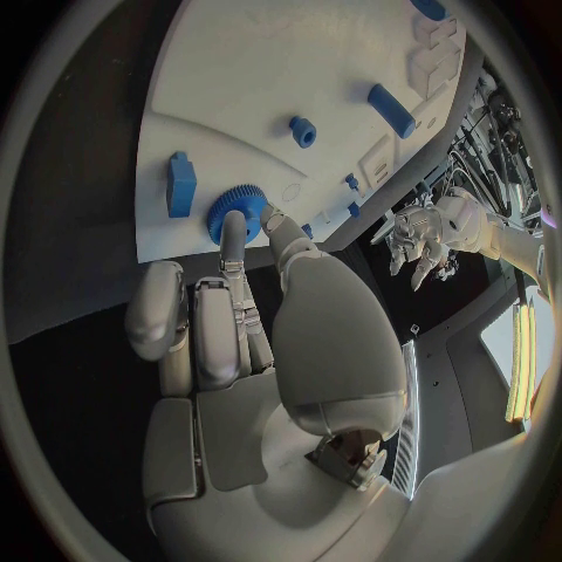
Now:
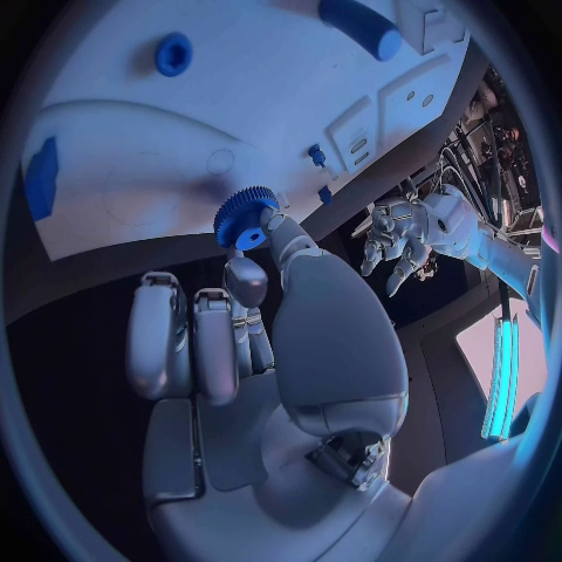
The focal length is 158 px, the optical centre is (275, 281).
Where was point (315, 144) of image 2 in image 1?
[350, 173]
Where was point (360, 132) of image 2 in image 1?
[382, 160]
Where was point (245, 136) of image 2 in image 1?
[313, 176]
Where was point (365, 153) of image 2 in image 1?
[385, 173]
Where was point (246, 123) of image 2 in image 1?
[316, 168]
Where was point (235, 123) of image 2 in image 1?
[311, 168]
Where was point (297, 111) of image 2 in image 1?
[343, 154]
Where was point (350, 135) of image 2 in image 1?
[375, 163]
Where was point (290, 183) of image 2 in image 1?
[330, 203]
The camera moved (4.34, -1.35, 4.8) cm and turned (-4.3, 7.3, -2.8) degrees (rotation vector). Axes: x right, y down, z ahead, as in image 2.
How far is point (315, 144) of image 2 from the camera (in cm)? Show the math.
Same point in image 1: (350, 173)
Lens distortion: too large to triangulate
Estimated depth ≈ 13.7 cm
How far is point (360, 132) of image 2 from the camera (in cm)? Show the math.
Same point in image 1: (382, 160)
Lens distortion: too large to triangulate
Estimated depth ≈ 13.0 cm
